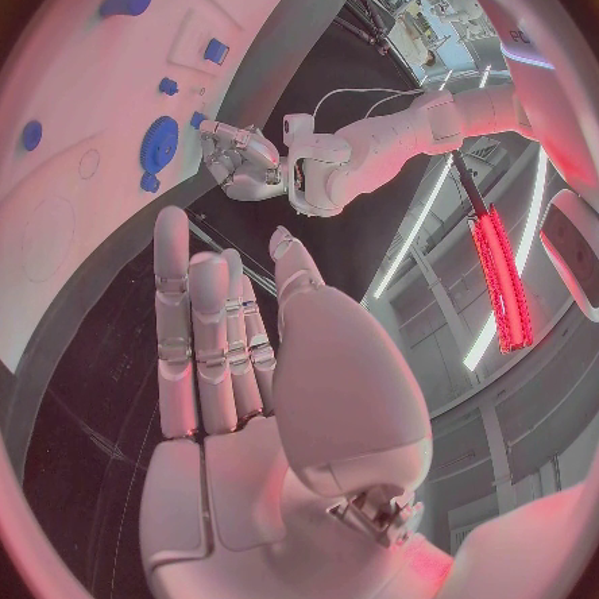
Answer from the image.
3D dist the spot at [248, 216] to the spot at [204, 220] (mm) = 284
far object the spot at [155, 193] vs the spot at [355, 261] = spot at [355, 261]
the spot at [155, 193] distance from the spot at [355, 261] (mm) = 1333
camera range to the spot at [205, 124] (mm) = 200
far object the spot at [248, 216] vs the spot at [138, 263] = spot at [248, 216]
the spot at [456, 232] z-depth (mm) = 2131
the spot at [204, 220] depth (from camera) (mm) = 1006
